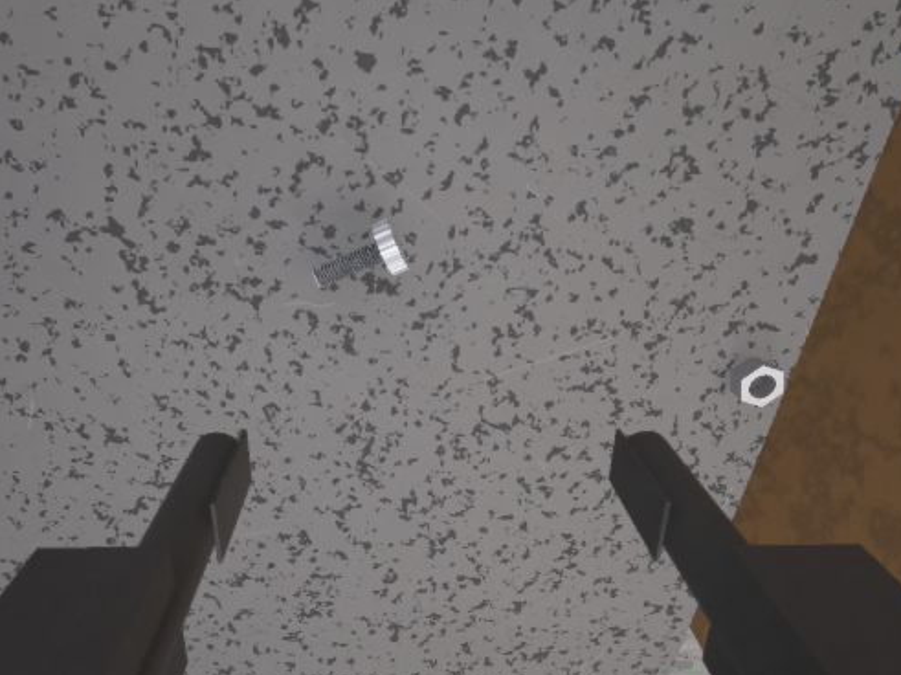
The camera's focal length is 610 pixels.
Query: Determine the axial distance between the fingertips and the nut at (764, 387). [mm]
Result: 80
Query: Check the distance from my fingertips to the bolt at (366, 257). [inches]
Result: 3.1
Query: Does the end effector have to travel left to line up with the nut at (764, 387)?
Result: Nope
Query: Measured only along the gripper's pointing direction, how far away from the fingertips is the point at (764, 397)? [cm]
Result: 7.6
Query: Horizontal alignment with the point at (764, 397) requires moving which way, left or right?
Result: right
